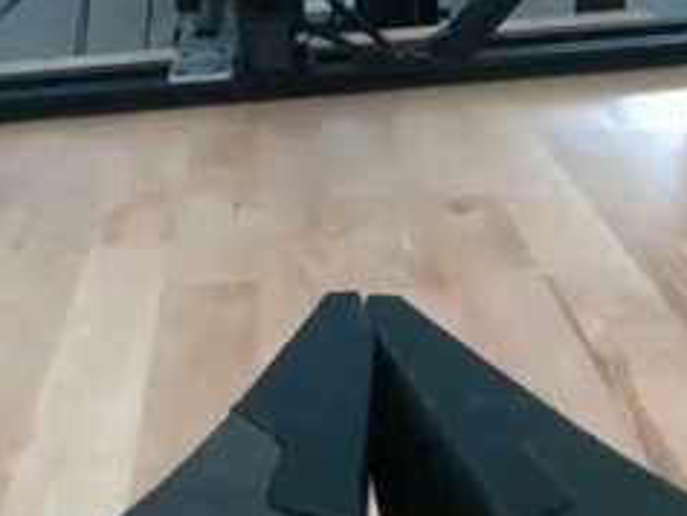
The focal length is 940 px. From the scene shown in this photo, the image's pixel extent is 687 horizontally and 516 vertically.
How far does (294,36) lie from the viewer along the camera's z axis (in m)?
0.72

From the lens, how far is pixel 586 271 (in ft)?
1.54

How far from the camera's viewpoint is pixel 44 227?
0.55m

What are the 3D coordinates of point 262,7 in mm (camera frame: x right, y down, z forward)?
(-63, -193, 708)

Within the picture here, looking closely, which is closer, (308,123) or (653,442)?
(653,442)

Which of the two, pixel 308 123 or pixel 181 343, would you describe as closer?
pixel 181 343

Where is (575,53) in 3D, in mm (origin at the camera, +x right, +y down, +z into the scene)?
(180, -160, 735)

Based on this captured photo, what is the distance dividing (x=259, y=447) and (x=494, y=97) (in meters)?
0.66

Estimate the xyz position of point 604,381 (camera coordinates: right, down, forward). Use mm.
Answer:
(104, 49, 391)

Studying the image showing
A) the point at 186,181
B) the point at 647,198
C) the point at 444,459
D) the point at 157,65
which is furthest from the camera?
the point at 157,65

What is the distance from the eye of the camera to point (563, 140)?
62.0 centimetres

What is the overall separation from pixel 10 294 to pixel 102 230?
76mm

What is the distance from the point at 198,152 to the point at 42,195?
11.1cm

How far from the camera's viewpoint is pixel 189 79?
0.72 meters

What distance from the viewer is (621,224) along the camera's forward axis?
0.51 metres

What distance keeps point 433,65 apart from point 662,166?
0.726ft

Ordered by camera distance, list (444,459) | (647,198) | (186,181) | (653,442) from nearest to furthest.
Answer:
1. (444,459)
2. (653,442)
3. (647,198)
4. (186,181)

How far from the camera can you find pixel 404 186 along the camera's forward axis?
0.57 metres

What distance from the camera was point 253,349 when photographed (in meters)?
0.42

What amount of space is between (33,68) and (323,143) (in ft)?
1.07

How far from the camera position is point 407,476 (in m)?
0.09

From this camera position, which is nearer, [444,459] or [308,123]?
[444,459]
